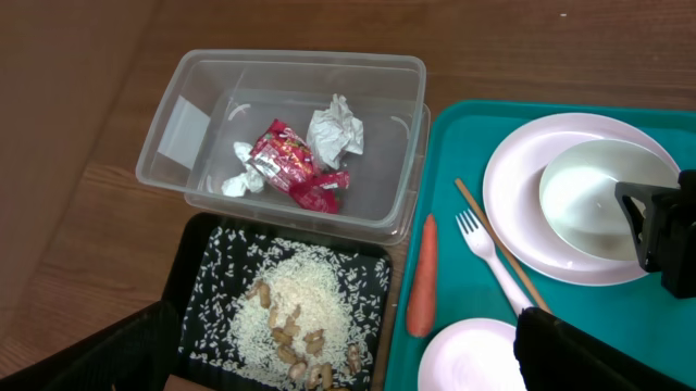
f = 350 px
How should I move, left or right, to get my gripper in line with the orange carrot @ x=424, y=289?
Answer:
The orange carrot @ x=424, y=289? right.
How should I move, left or right, to get my gripper in line with the plate @ x=523, y=155?
Answer:
The plate @ x=523, y=155? right.
How should I move, left or right, to get my gripper in line with the black tray @ x=191, y=369?
Answer:
The black tray @ x=191, y=369? left.
How should I move, left or right, to get my gripper in line with the white fork @ x=476, y=238?
Answer:
The white fork @ x=476, y=238? right.
How should I move, left or right, to get my gripper in line with the teal tray @ x=629, y=314?
Answer:
The teal tray @ x=629, y=314? right.
